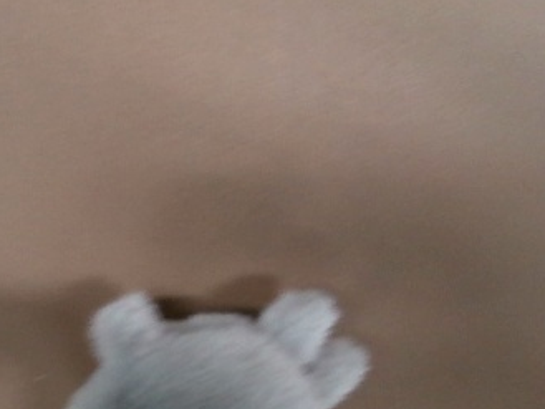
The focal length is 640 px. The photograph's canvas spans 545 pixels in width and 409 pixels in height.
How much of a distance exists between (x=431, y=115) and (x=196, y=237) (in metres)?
0.10

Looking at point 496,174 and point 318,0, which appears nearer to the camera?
point 318,0

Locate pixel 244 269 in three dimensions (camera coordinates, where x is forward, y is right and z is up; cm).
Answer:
(24.1, -1.1, -2.4)

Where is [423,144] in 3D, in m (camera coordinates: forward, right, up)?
(0.255, 0.056, 0.022)

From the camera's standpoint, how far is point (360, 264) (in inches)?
10.11

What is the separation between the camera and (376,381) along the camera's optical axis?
0.27 m

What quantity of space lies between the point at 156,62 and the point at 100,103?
0.02 m

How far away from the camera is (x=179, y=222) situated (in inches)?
9.06

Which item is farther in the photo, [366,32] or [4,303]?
[366,32]

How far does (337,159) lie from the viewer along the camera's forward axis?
0.24 m

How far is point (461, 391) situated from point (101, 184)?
17.7 centimetres

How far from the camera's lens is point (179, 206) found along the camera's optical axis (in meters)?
0.23

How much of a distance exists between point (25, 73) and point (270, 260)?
110 mm

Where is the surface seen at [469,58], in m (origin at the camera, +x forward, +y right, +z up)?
(0.254, 0.072, 0.054)

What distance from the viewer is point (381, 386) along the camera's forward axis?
10.68 inches

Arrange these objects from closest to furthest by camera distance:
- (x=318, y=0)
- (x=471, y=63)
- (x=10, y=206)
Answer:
(x=10, y=206)
(x=318, y=0)
(x=471, y=63)

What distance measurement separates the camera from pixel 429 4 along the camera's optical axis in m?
0.24

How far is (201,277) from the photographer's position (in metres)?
0.24

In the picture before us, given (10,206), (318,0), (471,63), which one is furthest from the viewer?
(471,63)

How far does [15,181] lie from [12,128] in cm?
1.8

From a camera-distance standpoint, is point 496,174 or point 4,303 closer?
point 4,303

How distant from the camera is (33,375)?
224 millimetres

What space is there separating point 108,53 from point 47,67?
21 mm
